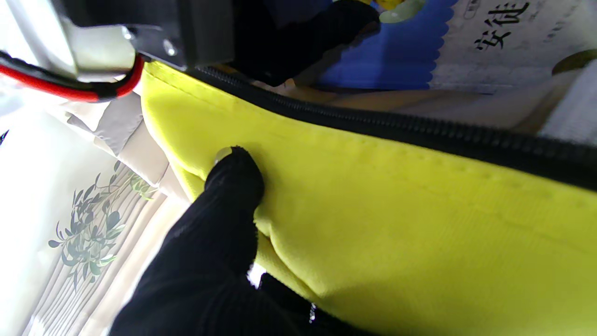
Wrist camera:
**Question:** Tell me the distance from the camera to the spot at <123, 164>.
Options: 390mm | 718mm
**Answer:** 718mm

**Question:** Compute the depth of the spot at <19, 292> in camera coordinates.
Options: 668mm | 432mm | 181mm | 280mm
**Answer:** 668mm

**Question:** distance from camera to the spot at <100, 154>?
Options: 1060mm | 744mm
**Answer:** 744mm

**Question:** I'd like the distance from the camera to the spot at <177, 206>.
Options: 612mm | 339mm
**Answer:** 612mm

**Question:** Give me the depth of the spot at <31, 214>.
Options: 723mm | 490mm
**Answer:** 723mm

